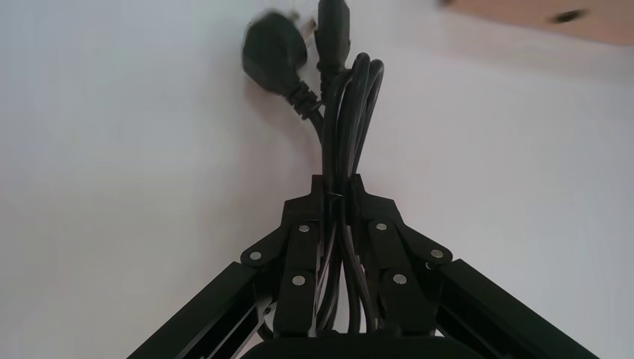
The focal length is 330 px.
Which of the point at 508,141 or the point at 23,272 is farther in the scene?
the point at 508,141

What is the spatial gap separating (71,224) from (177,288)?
0.205 ft

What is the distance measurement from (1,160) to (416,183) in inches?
8.74

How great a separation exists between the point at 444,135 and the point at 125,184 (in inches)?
7.65

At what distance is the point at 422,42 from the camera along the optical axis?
0.211 meters

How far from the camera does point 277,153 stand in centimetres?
19.8

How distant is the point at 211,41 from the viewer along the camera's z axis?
191 millimetres

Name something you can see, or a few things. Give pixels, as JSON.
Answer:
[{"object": "box", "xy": [553, 15]}, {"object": "power cable", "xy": [348, 112]}]

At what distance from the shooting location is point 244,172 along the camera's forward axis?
0.195 metres

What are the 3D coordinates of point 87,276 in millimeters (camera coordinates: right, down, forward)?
(-119, 48, 167)

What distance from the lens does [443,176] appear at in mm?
215

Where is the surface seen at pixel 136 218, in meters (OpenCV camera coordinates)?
(-0.098, 0.019, 0.175)

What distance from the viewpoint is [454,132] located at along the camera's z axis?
21.9cm

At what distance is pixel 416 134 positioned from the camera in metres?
0.210

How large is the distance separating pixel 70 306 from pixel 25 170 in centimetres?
7.1

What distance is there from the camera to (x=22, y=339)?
15.8 centimetres

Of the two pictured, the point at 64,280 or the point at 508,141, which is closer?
the point at 64,280
